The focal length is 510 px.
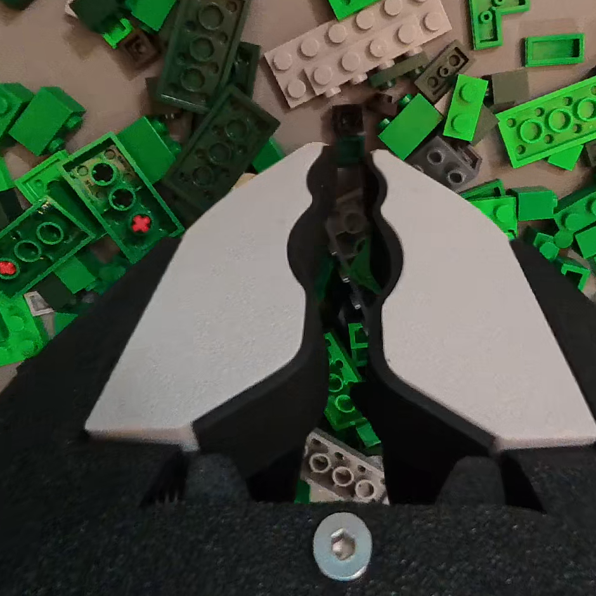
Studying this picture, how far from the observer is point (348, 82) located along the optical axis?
13.0cm

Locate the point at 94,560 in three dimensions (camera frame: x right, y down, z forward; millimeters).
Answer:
(-18, 23, 57)

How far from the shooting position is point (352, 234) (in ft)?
0.459

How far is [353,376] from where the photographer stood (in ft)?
0.520

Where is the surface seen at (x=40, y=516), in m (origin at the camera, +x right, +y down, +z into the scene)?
(-0.027, 0.022, 0.064)

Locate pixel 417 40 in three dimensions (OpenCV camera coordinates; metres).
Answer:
(0.032, -0.067, 0.119)

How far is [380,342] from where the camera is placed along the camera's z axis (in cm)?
7.7

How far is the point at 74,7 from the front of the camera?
119mm

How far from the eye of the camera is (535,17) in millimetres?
119

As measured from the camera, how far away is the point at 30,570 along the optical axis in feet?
0.198

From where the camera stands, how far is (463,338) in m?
0.076

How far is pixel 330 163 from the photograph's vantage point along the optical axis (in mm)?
118
